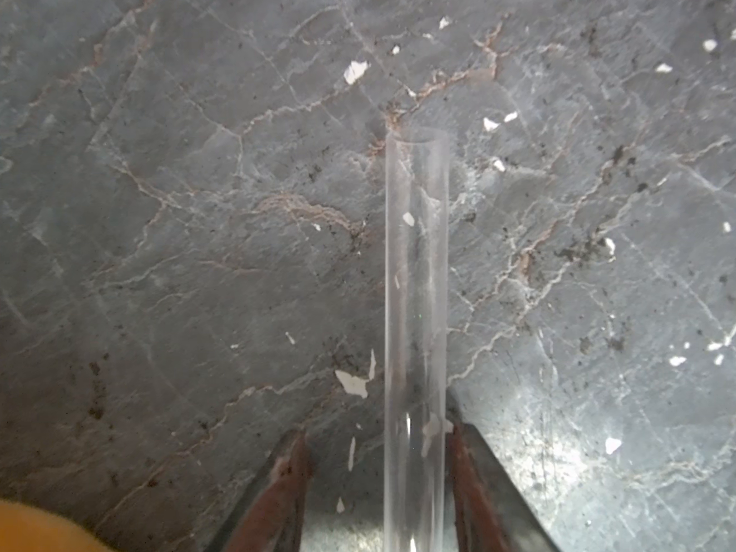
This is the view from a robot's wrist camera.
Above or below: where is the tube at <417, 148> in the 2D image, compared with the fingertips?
above
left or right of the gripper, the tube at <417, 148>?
right
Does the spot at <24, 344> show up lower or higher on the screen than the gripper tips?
higher
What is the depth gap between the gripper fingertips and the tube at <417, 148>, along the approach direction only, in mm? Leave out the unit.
35
